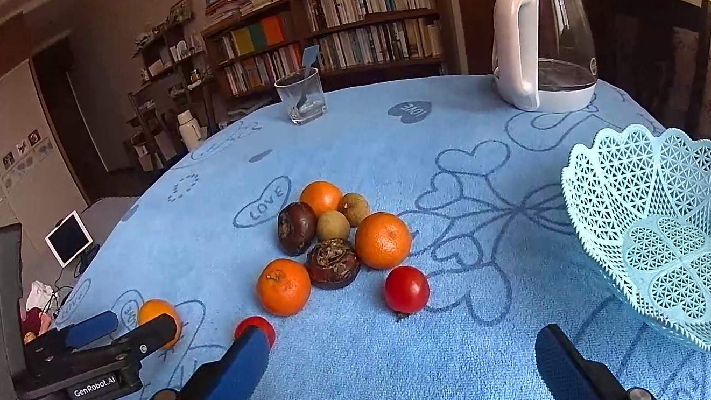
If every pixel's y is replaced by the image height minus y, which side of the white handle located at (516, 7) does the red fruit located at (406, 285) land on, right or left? left
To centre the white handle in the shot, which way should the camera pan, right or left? right
